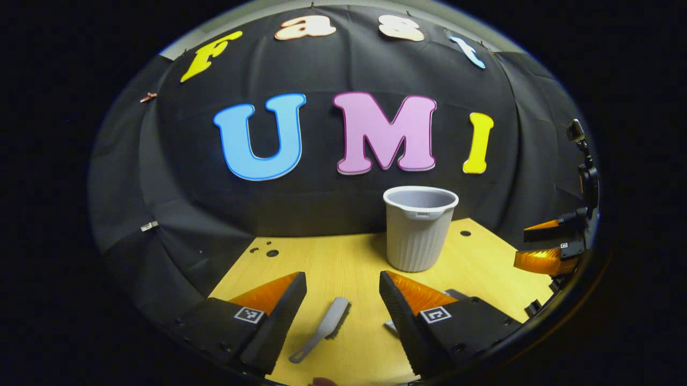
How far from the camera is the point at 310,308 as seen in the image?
13.60 inches

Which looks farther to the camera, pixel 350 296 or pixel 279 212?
pixel 279 212

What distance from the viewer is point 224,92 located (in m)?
0.365

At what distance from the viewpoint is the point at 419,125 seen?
1.509 feet

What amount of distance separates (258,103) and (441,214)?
615 mm

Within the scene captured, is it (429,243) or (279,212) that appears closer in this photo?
(429,243)

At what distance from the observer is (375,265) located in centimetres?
51.3

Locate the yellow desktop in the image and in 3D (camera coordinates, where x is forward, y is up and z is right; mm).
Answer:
(354, 262), at (533, -253, 40)

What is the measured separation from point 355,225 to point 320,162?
0.293 m

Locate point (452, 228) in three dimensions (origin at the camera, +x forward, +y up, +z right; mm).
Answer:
(673, -170, 517)

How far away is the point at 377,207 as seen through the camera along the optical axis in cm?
59.4

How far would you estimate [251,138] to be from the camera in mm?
447

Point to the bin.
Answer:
(419, 227)

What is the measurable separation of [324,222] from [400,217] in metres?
0.291

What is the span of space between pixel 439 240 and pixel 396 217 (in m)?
0.152

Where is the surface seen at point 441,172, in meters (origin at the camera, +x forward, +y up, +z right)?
(0.544, 0.099, 0.362)

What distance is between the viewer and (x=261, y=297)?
90 millimetres

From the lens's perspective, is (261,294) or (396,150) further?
(396,150)

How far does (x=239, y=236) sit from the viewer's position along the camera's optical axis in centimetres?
61.4
